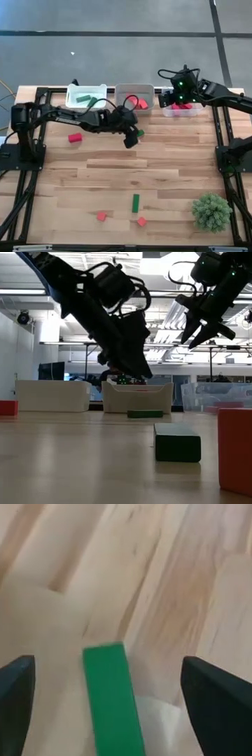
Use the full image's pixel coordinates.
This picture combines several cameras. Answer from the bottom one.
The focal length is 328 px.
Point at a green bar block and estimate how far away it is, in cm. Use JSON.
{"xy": [115, 716], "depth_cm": 16.8}
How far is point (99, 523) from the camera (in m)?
0.242
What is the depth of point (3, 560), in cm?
23.0
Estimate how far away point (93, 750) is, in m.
0.173
